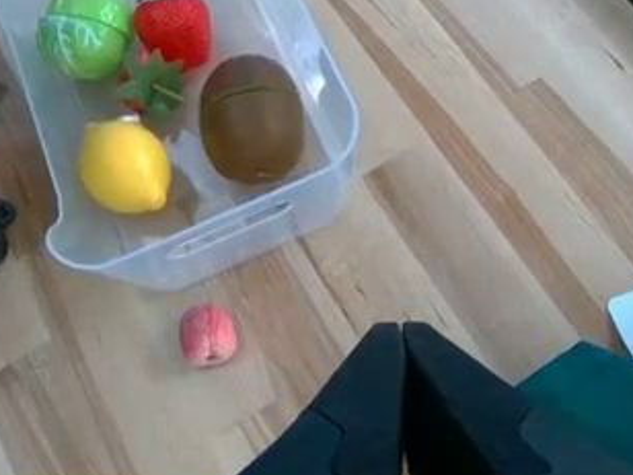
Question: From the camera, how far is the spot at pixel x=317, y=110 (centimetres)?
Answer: 37.9

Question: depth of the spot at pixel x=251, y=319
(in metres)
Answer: 0.344

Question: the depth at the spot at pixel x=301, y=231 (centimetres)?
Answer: 35.6

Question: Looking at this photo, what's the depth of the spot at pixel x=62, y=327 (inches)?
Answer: 13.8

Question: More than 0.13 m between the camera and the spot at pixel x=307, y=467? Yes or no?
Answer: No.

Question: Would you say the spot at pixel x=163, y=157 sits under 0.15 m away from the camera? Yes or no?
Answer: No.

